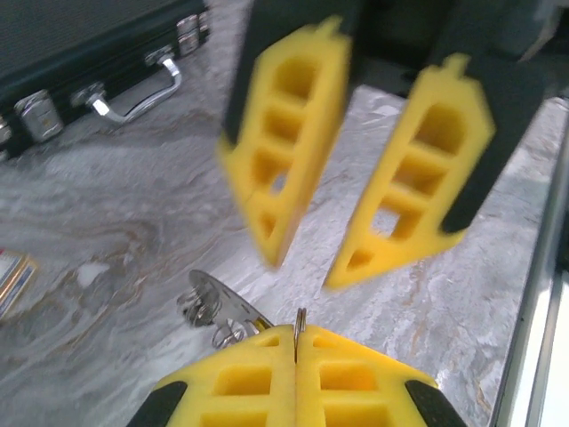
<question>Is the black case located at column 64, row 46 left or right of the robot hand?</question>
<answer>left</answer>
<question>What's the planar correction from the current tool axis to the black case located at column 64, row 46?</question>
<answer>left by 0.206m; up by 0.074m</answer>
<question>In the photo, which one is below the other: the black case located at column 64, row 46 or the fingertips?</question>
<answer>the fingertips</answer>
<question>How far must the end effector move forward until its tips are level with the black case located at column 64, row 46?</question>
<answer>approximately 0.274m</answer>
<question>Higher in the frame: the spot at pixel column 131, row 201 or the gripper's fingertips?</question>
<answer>the spot at pixel column 131, row 201</answer>
